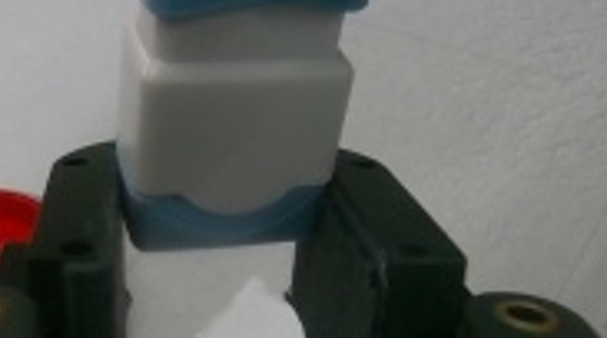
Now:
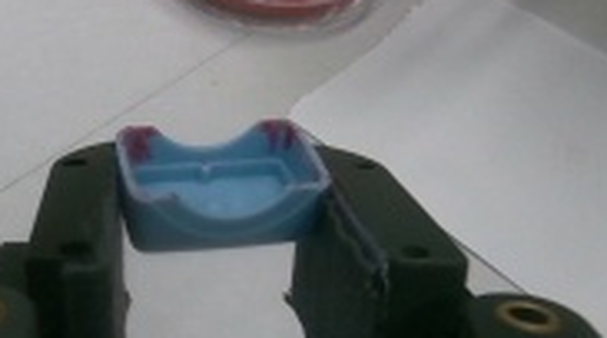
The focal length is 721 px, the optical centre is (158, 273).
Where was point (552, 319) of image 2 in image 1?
on the gripper
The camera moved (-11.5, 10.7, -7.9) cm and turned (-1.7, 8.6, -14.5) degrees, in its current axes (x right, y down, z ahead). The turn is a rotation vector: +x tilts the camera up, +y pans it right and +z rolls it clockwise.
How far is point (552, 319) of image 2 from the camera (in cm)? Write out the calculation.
In image 1: it moves with the camera, so can't triangulate
Depth ≈ 7.4 cm
